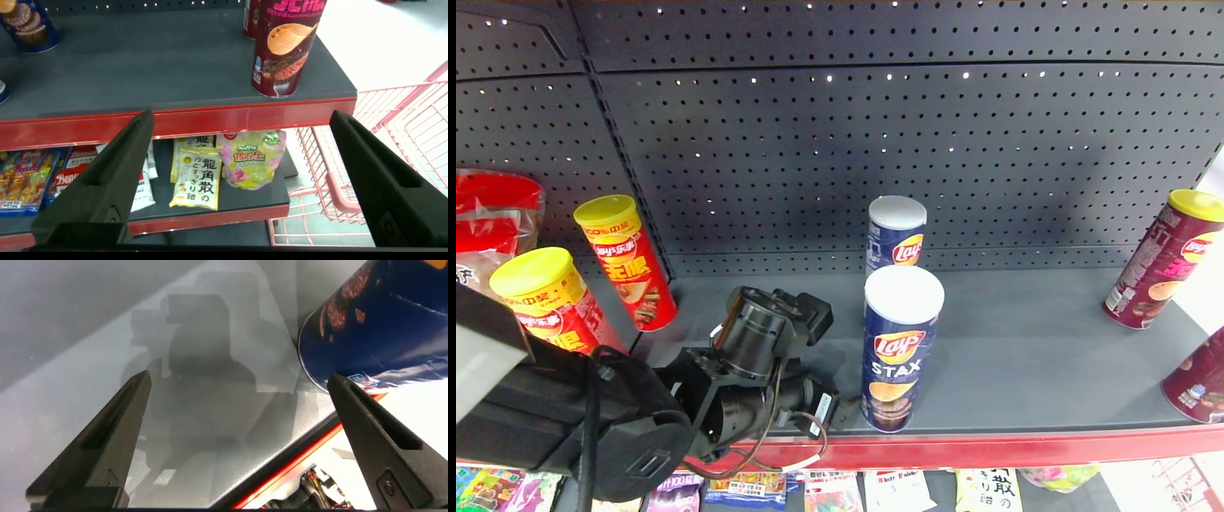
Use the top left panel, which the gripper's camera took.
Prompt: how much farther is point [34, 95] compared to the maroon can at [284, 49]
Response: 5.1 cm

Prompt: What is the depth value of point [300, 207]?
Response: 113.6 cm

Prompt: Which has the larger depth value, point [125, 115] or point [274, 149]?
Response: point [274, 149]

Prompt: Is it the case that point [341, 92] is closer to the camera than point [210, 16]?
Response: yes

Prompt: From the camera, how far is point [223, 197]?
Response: 64.8 cm

